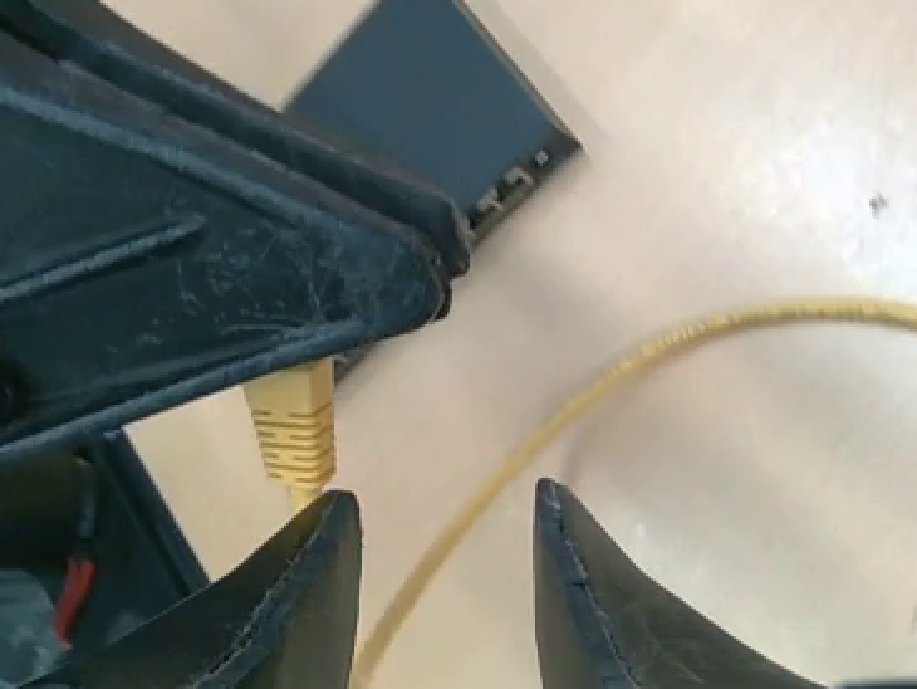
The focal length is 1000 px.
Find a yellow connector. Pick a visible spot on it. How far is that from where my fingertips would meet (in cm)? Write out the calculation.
Where the fingertips would meet: at (445, 510), depth ~ 14.9 cm
Yellow connector: at (292, 401), depth ~ 16.0 cm
Ahead = object depth - fingertip depth = 16.0 - 14.9 = 1.1 cm
Right of the fingertips ~ -2.5 cm
Down from the fingertips ~ -1.6 cm
Straight-line distance = sqrt(ahead**2 + right**2 + down**2) = sqrt(1.1**2 + (-2.5)**2 + (-1.6)**2) = 3.2 cm
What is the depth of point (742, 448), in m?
0.312
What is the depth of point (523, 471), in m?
0.354
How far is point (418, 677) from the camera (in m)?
0.367
